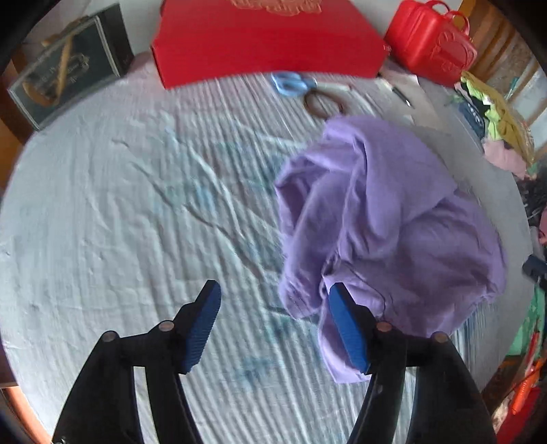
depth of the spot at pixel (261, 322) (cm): 15.5
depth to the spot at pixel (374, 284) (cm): 12.2
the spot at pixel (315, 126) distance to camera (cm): 21.8
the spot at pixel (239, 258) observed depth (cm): 16.9
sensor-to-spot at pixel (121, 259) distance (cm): 15.7
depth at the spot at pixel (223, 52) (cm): 19.9
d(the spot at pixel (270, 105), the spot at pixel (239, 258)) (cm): 18.4
